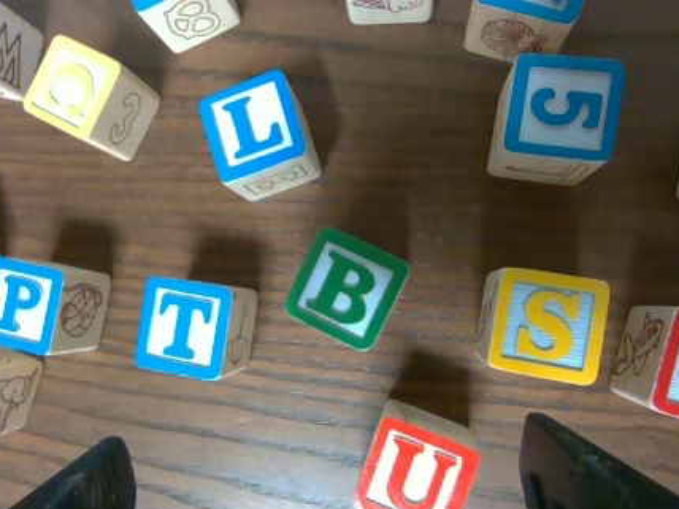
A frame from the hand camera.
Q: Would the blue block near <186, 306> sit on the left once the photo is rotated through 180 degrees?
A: no
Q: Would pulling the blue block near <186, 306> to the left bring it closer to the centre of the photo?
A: no
